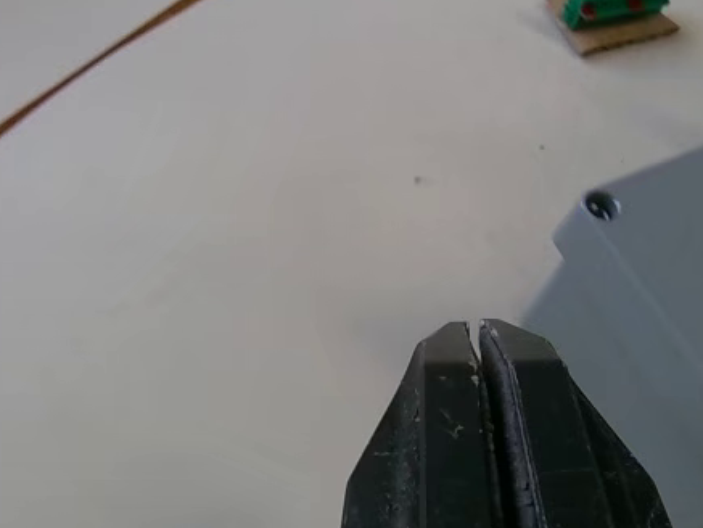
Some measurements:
Question: Quick check: how far is the surface at (620, 276) from the surface at (565, 248)? I need it in inches. Reply in plain English.
Answer: My estimate is 0.6 inches.

Question: Straight-line distance, the surface at (658, 353) to the surface at (596, 12)? I need it in inches. Reply in plain English.
Answer: Just about 6.4 inches.

Question: In the actual world, the surface at (169, 293) is how far from the surface at (586, 306)? I need it in inches. Reply in plain English.
Answer: I get 4.1 inches.

Question: Would you say the surface at (620, 276) lies more than 2 inches from where the camera is?
Answer: Yes.

Question: Which has the larger distance to the camera, the surface at (195, 34) or the surface at (565, 248)? Reply in plain English.
Answer: The surface at (195, 34) is the farther one.

Question: Range to the surface at (586, 306)? I need it in inches. Reply in plain English.
Answer: That's 5.2 inches.

Question: depth check: the surface at (658, 353) vs the surface at (169, 293), which is farther
Reply in plain English.
Answer: The surface at (169, 293) is more distant.

Question: Camera-to-surface at (596, 12) range? I need it in inches. Reply in plain English.
Answer: Somewhere near 9.1 inches.

